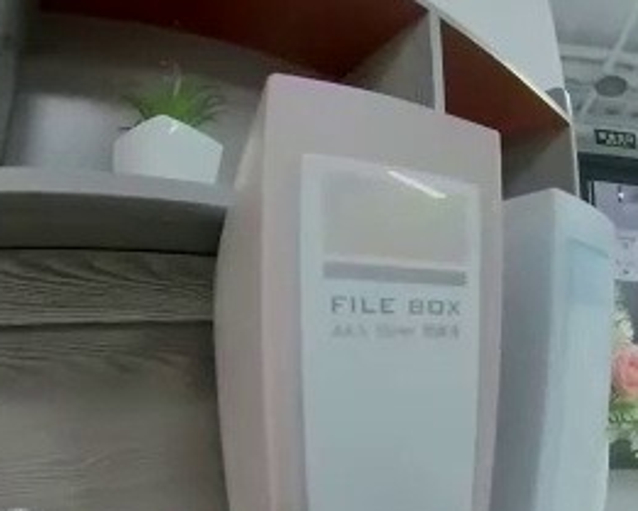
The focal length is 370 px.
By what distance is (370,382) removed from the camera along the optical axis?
0.066 meters

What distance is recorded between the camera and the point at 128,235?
0.776 ft

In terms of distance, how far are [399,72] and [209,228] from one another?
22.6 cm

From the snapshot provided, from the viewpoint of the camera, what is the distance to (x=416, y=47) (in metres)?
0.318

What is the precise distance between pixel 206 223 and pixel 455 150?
0.167 metres

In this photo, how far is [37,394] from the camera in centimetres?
23.2

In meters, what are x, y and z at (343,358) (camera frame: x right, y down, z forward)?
(0.004, 0.019, 0.066)

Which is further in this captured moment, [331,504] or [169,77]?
[169,77]

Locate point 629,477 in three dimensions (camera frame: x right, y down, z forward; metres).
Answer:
(2.271, 1.442, 1.770)

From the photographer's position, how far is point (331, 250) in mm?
71

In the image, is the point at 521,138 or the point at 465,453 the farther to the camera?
the point at 521,138

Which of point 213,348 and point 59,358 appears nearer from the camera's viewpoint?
point 59,358

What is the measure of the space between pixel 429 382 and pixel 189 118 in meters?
0.226

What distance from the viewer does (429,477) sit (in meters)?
0.065

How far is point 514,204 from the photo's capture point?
12.6 centimetres

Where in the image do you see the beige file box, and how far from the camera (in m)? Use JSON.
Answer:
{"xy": [367, 451], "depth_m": 0.063}

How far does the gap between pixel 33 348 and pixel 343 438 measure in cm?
28.0

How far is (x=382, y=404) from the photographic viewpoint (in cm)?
6.6
